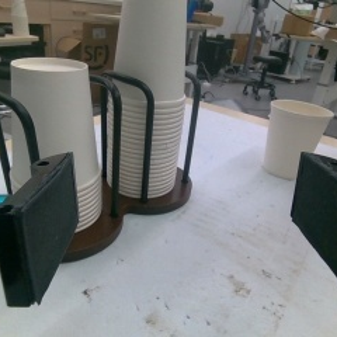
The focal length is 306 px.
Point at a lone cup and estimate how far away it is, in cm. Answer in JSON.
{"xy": [295, 138], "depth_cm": 37.4}
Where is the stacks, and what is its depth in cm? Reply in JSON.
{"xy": [53, 120], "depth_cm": 21.2}
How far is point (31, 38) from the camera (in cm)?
144.9
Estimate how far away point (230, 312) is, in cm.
21.4
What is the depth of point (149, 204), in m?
0.303
